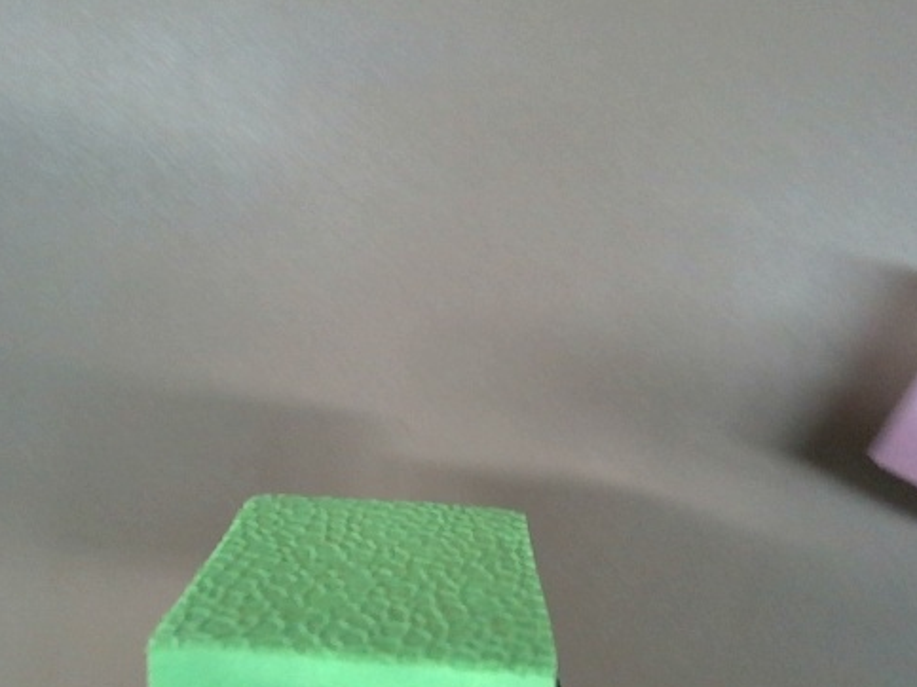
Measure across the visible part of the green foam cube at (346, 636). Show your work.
Actual span ~ 5.8 cm
Edge pixels: (165, 616), (554, 659)
Apparent span = sqrt((554 - 165)**2 + (659 - 616)**2) = 391 px
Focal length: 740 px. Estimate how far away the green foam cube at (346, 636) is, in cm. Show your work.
Distance from the camera = focal length * actual span / apparent span = 740 * 5.8 / 391 = 11.0 cm
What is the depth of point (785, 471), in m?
0.232
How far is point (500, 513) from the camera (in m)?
0.153
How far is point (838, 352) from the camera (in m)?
0.222
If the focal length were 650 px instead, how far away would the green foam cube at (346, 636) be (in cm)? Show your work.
Distance from the camera = focal length * actual span / apparent span = 650 * 5.8 / 391 = 9.6 cm
